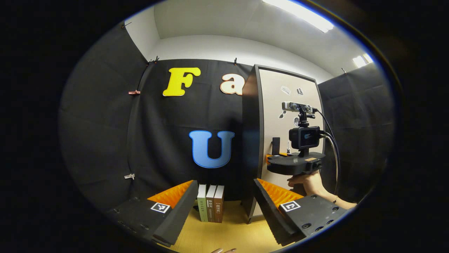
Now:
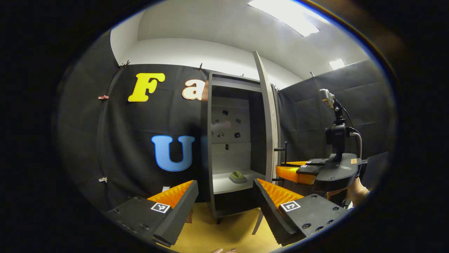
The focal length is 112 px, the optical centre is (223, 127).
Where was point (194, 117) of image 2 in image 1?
[234, 112]
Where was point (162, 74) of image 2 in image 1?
[198, 69]
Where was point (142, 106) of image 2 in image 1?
[178, 101]
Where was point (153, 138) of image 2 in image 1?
[190, 133]
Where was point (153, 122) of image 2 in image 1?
[190, 117]
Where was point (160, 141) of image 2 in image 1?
[198, 137]
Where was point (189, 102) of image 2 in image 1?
[228, 96]
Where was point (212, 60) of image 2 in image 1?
[245, 55]
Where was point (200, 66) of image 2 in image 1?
[235, 61]
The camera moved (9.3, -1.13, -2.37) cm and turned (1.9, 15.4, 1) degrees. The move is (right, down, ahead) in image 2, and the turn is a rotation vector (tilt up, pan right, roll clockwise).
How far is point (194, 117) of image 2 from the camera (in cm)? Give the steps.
In image 1: (234, 112)
Lens distortion: small
Corrected for the turn = (234, 112) rotated by (-1.9, -15.4, -1) degrees = (203, 116)
Disparity in x = 203 - 194 = 9 px, too small to triangulate
Estimated depth ≈ 94.2 cm
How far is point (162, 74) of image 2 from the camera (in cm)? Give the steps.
In image 1: (198, 69)
Lens distortion: too large to triangulate
Estimated depth ≈ 82.5 cm
